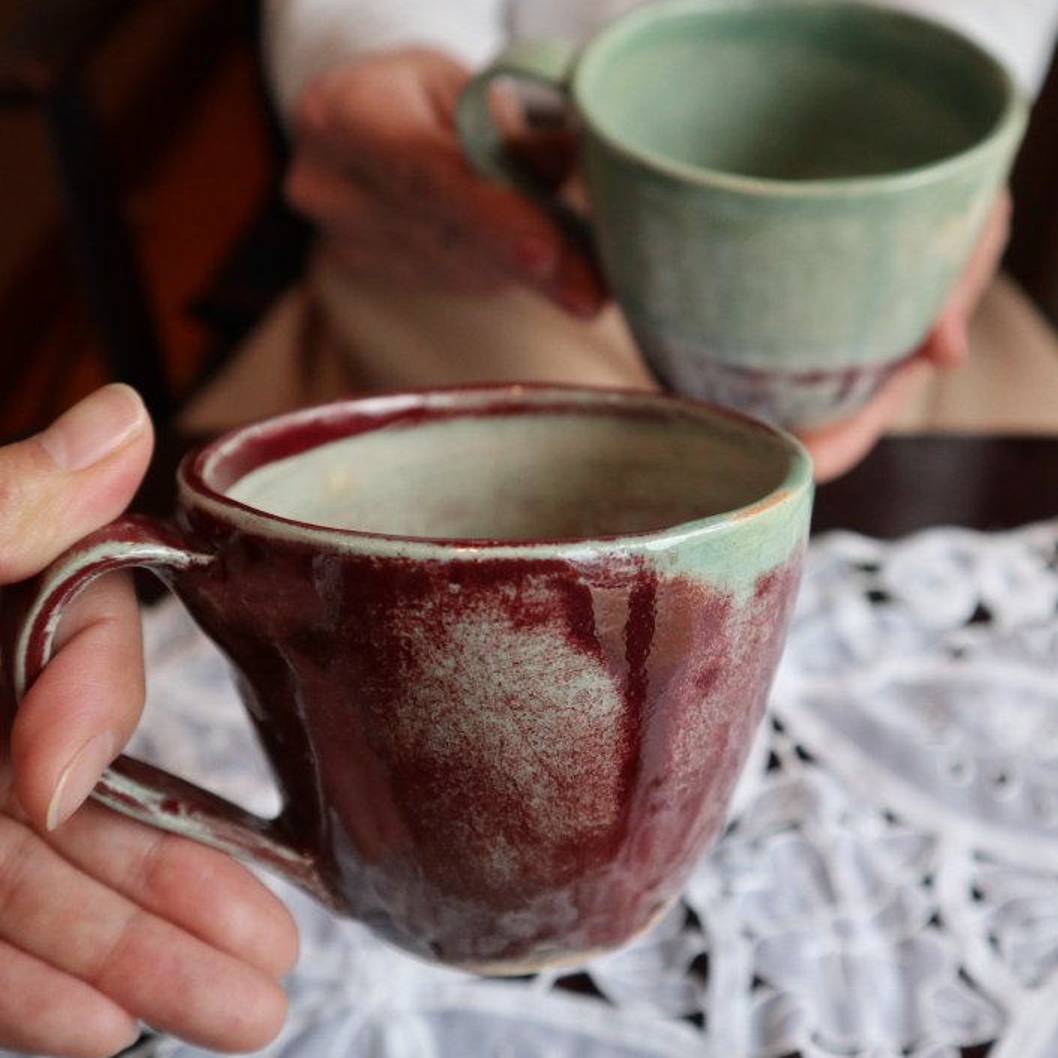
From the viewpoint of this photo, the red mug handle located at column 134, row 774 is 300 millimetres away.
When the surface at column 868, row 836 and the mug rim located at column 450, row 406 are compared by camera distance, the farther is the surface at column 868, row 836.
In this image, the depth of the red glazed mug located at column 474, row 651 is roughly 275 millimetres.
Looking through the camera, the surface at column 926, row 729 is about 401 millimetres away.
In camera coordinates, the surface at column 343, row 603 has a depth of 276 millimetres.
